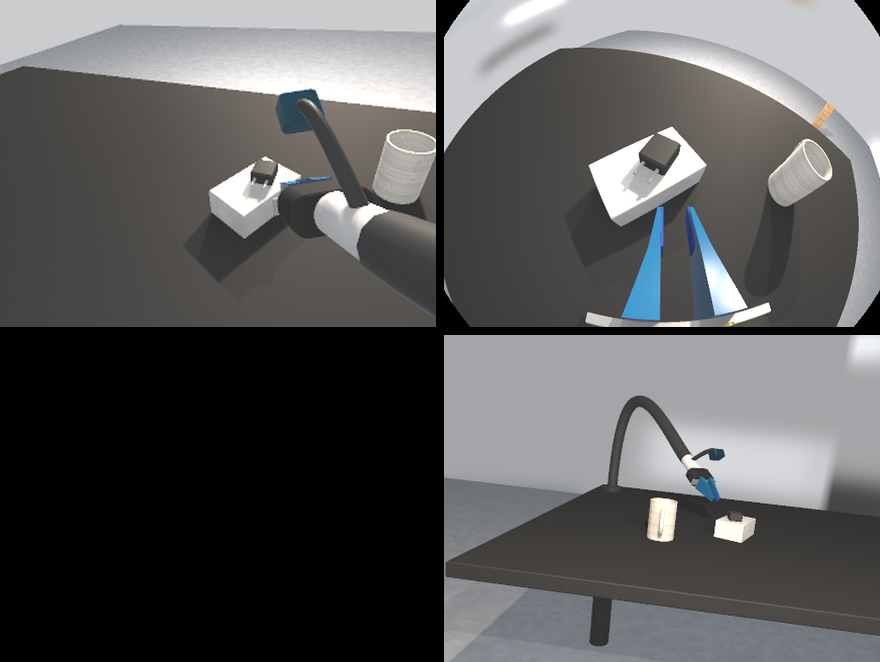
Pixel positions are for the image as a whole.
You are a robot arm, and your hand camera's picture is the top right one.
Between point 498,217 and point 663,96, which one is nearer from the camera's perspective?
point 498,217

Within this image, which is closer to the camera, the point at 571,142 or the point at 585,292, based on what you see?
the point at 585,292

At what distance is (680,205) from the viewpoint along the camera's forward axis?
0.212 meters

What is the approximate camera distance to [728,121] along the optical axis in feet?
1.012

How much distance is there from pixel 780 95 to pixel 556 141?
2.850 meters

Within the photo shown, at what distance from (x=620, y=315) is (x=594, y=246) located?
10.2 centimetres

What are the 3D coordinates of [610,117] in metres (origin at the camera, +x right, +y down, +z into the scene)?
(-0.108, -0.098, 0.308)

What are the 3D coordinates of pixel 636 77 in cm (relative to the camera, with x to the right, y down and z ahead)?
(-7.6, -25.3, 40.7)

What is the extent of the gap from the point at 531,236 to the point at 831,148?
0.785m

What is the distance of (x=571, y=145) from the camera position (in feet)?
0.877

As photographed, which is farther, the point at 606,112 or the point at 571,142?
the point at 606,112

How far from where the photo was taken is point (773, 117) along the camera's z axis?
332 millimetres

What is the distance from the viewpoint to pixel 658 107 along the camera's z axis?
32.5 cm

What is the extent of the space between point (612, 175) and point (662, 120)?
168mm

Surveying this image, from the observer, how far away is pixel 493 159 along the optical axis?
0.807 ft

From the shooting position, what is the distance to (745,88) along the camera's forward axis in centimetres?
40.3

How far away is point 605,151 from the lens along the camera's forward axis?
25.9cm
